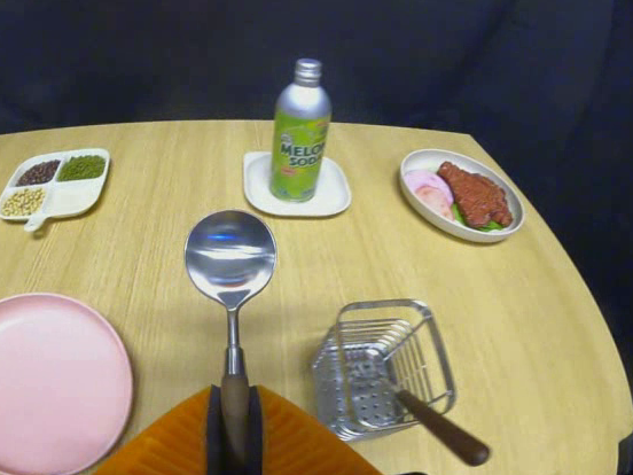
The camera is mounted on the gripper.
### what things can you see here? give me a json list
["table", "ladle", "orange gripper", "bottle", "square white dish", "divided tray with beans", "pink plate", "wire basket with handle", "bowl of food", "dark backdrop"]

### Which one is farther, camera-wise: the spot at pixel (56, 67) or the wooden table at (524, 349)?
spot at pixel (56, 67)

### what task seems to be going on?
the gripper is holding a metal ladle over a table, maybe to scoop or serve some food.

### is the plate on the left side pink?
yes, it's pink

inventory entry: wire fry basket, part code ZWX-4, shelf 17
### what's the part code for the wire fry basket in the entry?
it's ZWX-4

